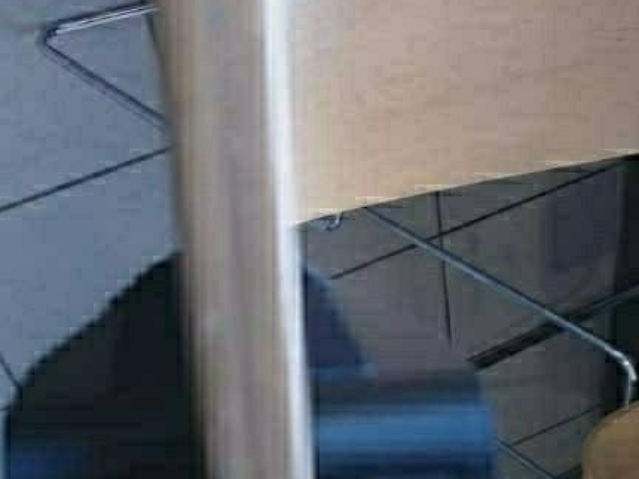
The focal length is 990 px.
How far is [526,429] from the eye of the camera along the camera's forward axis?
1.73m

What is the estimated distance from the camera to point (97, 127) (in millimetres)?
1019

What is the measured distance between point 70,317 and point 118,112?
0.29 metres

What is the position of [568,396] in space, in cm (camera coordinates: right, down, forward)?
(43.5, 27.5, 172.8)

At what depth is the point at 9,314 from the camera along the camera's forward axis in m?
1.13

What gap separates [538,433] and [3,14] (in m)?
1.22

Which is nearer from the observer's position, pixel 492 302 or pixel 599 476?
pixel 599 476

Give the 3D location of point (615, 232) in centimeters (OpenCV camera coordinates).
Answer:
(44.9, -1.0, 150.0)

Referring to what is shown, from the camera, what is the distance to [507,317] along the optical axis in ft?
5.00

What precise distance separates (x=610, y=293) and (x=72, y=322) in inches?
34.15

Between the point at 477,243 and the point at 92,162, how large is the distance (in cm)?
58.5

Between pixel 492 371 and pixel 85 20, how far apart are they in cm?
92.0

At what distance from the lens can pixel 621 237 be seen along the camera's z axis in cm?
151.0

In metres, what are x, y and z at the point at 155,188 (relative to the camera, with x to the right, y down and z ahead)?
(-0.183, -0.057, 1.099)

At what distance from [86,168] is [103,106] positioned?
0.08 m

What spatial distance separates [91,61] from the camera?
3.174 feet

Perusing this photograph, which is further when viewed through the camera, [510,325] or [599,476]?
[510,325]

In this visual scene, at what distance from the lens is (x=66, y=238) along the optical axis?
109.4cm

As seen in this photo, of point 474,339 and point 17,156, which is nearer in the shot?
point 17,156

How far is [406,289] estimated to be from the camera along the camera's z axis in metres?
1.38

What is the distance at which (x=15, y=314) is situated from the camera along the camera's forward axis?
1.14m
